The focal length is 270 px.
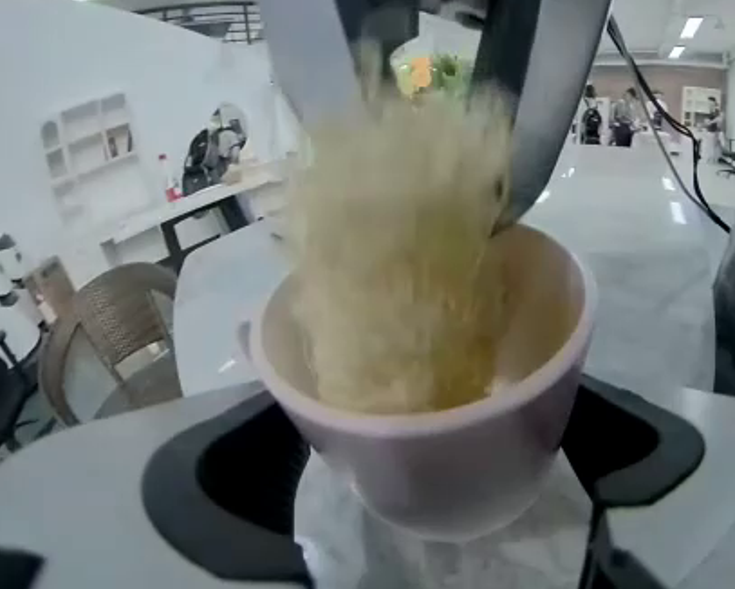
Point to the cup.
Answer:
(452,463)

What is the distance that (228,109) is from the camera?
2571 millimetres

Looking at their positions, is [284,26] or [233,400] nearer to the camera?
[284,26]

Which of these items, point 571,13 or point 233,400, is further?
point 233,400

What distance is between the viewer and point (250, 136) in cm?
282.3

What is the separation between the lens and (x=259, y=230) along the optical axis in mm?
468

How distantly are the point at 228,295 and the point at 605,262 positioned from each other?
0.36m

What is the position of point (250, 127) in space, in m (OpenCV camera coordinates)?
(-1.455, -1.848, 2.802)

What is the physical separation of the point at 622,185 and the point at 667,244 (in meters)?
0.23

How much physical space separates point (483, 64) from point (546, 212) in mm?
315

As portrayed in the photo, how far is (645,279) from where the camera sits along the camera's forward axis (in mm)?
140

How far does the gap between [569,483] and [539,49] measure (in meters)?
0.17

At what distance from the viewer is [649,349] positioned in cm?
10.3

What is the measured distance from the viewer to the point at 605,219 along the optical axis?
0.735 feet

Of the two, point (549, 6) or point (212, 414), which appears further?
point (212, 414)

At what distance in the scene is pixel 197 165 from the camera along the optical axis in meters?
2.04

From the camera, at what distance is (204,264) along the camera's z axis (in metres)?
0.39

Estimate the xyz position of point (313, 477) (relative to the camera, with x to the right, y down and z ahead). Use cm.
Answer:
(-2.7, 8.2, 11.7)
